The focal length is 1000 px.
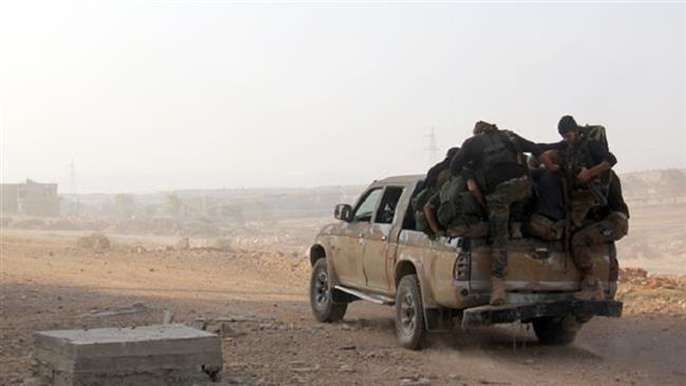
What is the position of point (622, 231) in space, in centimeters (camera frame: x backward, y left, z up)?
(-989, -277, -38)

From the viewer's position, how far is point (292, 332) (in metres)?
11.4

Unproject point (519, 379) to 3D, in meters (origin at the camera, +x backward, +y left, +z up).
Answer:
(-8.90, -1.58, -1.66)

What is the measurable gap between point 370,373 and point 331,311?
3556 millimetres

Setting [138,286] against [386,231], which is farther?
[138,286]

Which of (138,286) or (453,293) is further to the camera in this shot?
(138,286)

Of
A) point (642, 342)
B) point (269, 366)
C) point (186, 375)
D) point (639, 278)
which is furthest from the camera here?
point (639, 278)

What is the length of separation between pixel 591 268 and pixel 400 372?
2.27 m

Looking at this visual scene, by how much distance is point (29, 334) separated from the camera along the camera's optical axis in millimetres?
11516

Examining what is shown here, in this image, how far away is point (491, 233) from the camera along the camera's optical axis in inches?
379

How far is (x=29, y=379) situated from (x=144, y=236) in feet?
139

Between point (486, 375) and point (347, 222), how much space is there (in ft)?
12.2

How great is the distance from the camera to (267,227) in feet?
227

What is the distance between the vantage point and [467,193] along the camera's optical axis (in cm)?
984

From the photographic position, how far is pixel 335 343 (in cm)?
1074

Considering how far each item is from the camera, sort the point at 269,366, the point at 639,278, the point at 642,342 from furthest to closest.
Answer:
1. the point at 639,278
2. the point at 642,342
3. the point at 269,366

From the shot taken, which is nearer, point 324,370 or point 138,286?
point 324,370

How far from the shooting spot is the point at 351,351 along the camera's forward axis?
1018 cm

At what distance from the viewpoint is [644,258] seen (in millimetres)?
34688

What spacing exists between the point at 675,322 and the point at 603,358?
2570 mm

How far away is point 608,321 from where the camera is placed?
12.5m

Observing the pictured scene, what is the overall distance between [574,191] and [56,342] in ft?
16.9

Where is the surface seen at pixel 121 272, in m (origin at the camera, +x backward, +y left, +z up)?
(-19.97, 4.43, -1.60)
